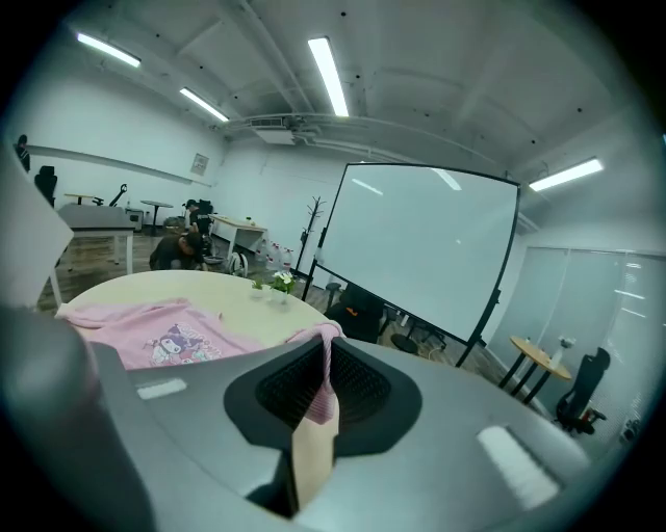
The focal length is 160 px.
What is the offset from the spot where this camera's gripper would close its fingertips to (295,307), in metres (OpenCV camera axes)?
(-0.158, 0.163, 0.612)

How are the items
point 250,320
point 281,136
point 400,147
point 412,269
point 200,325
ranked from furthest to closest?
point 281,136, point 400,147, point 412,269, point 250,320, point 200,325

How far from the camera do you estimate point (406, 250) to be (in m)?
0.866

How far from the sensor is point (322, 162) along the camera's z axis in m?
3.115

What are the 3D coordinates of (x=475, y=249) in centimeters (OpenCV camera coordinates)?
(73.2, -5.8, 62.8)

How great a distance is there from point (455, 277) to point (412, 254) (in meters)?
0.266

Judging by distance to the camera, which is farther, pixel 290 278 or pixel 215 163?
pixel 215 163

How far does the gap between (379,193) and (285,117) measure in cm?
298.3

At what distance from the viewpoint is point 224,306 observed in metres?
0.520

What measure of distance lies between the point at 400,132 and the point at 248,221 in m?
3.801

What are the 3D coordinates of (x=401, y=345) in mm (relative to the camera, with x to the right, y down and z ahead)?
(964, 1140, 1878)

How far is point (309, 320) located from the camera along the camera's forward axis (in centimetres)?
64.7

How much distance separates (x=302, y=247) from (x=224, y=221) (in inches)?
65.74

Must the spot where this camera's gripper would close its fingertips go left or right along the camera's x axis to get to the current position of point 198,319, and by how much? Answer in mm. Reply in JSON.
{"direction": "left", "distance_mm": 395}

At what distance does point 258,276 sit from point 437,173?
2.788 meters

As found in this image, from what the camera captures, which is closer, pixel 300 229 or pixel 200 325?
pixel 200 325

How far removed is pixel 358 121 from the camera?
238.3 cm

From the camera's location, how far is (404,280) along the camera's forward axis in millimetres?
867

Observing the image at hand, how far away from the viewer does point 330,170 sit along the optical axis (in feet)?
10.106

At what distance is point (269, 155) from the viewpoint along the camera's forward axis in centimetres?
343.7

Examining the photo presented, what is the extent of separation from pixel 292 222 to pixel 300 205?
414 mm

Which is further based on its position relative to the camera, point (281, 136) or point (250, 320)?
point (281, 136)

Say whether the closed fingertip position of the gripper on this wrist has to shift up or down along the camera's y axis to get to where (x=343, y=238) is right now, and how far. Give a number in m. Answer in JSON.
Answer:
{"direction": "up", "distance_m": 0.224}

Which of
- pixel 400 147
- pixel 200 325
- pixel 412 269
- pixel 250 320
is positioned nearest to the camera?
pixel 200 325

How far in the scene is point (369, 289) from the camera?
1.003 meters

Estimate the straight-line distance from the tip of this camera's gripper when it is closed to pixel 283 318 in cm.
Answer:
55.0

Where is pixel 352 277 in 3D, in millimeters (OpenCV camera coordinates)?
(157, 116, 1096)
